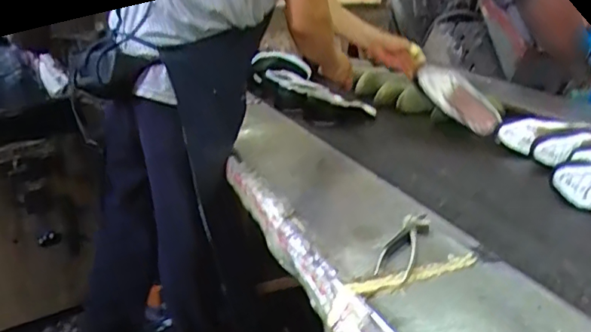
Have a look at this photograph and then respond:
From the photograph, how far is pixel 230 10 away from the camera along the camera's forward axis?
3.416 feet

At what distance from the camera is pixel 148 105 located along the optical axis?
1.03m

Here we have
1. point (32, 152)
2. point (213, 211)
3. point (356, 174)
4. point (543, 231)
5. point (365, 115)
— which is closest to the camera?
point (543, 231)

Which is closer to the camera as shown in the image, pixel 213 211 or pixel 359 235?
pixel 359 235

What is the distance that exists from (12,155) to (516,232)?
98.6cm

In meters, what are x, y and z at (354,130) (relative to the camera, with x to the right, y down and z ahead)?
(0.152, -0.092, 1.427)

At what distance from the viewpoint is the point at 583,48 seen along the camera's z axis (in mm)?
2117

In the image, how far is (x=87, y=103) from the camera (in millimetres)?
1127

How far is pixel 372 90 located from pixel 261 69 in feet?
1.23

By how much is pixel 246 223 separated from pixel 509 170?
2.125ft

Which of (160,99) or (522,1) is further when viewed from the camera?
(522,1)

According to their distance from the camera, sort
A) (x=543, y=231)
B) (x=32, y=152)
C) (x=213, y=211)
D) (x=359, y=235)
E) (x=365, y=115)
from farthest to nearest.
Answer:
(x=365, y=115) → (x=213, y=211) → (x=32, y=152) → (x=543, y=231) → (x=359, y=235)

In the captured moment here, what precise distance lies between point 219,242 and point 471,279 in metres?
0.83

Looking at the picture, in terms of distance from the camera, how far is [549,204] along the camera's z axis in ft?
3.43

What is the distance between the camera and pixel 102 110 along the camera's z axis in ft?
3.88

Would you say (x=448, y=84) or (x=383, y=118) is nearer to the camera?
(x=448, y=84)

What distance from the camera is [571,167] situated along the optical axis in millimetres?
1026

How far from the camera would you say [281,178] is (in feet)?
3.54

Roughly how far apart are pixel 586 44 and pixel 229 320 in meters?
1.65

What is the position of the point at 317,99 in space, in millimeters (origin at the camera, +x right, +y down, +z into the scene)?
(61, -181, 1519)

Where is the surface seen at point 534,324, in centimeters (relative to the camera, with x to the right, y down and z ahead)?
(27.1, 17.9, 62.8)

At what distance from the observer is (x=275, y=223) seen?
904 millimetres

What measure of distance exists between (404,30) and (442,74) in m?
1.28
